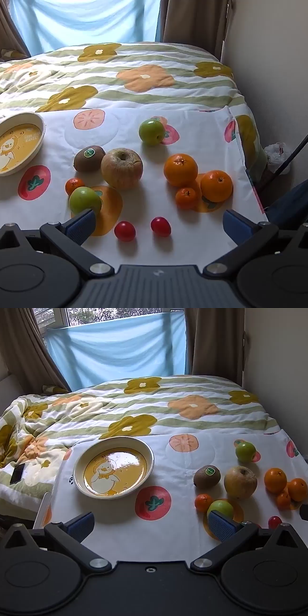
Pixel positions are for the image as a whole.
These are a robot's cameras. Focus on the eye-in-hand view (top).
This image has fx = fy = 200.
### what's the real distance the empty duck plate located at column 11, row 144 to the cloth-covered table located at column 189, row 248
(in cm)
46.6 cm.

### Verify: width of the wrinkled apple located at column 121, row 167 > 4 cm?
Yes.

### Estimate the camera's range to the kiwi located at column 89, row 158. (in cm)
35.0 cm.

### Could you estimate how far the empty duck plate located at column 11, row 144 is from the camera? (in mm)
397 mm.

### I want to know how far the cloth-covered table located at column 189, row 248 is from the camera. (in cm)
29.6 cm.

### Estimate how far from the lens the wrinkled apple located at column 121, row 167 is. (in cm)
31.0 cm.

